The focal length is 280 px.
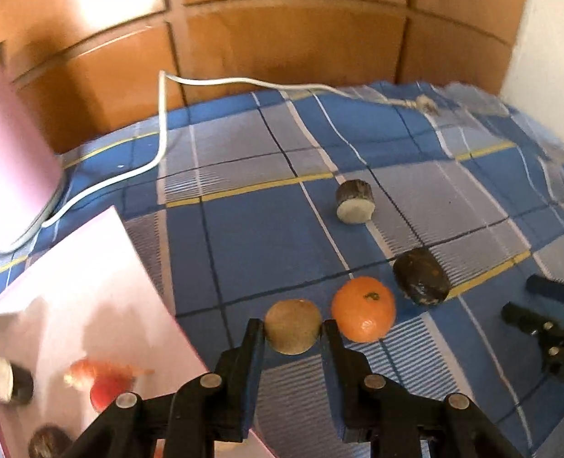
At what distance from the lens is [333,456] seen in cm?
11.7

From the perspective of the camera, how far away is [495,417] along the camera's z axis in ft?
0.38

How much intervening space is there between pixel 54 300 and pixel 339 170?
0.30m

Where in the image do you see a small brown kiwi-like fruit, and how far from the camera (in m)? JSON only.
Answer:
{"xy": [293, 325], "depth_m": 0.114}

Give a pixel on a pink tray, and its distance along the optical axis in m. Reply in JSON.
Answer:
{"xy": [79, 300], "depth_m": 0.179}

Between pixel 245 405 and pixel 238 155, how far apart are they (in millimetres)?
263

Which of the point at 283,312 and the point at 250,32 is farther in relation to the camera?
the point at 250,32

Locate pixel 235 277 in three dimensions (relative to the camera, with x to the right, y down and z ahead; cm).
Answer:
(-3.4, 3.5, 19.8)

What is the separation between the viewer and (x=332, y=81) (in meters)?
0.44

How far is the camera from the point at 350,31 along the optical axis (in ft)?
1.21

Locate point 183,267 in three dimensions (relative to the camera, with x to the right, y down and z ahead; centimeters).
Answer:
(-7.5, 2.8, 20.3)

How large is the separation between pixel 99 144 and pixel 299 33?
33.8cm

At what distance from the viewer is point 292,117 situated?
1.127ft

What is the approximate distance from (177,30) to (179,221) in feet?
0.96

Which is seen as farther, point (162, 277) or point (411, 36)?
point (411, 36)

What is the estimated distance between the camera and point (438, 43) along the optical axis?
0.41 meters

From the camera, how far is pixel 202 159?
0.950 feet

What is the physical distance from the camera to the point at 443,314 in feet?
0.57

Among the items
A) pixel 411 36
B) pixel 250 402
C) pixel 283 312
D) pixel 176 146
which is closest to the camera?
pixel 250 402
